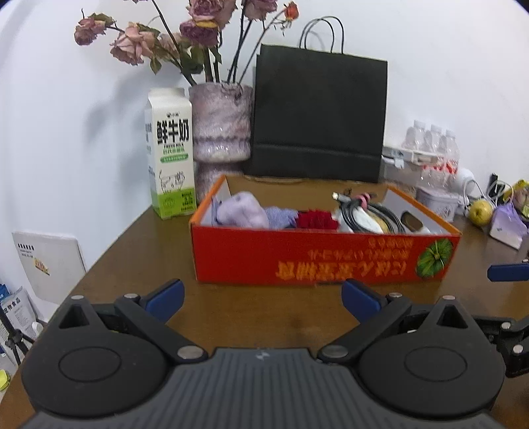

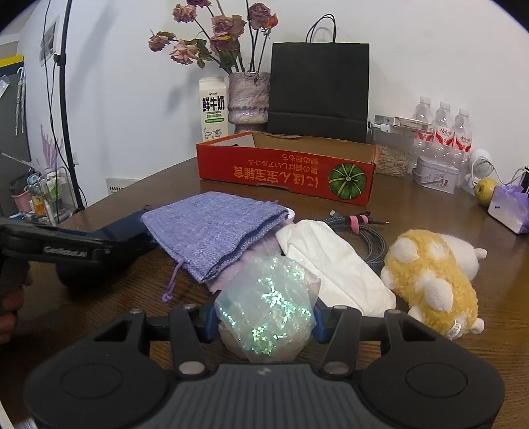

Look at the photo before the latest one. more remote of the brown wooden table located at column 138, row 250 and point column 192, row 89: point column 192, row 89
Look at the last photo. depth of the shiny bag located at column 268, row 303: 10.4 centimeters
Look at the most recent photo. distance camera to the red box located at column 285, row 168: 38.0 centimeters
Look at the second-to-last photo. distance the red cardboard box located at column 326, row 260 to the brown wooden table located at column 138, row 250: 24.9 centimeters
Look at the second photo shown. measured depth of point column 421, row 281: 14.8 centimeters
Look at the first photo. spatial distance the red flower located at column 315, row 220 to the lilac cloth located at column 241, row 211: 9.4 centimeters
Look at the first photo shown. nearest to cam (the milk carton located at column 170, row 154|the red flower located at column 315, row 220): the red flower
